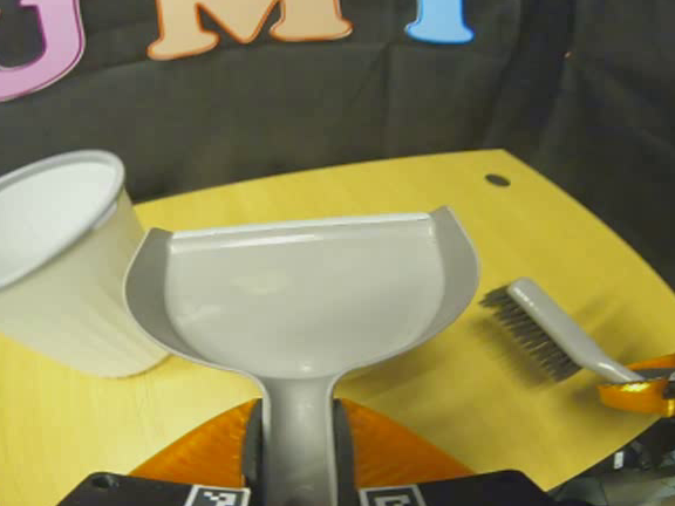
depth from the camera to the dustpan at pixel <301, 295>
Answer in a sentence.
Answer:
From where the picture was taken, the dustpan at pixel <301, 295> is about 20cm away.
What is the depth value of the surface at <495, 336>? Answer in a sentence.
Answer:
In this image, the depth of the surface at <495, 336> is roughly 37cm.
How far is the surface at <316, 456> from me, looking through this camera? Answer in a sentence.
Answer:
The estimated depth of the surface at <316, 456> from the camera is 11cm.
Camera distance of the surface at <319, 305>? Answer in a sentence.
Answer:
The camera's distance to the surface at <319, 305> comes out to 20cm.
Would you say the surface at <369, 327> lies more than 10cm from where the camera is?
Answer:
Yes.
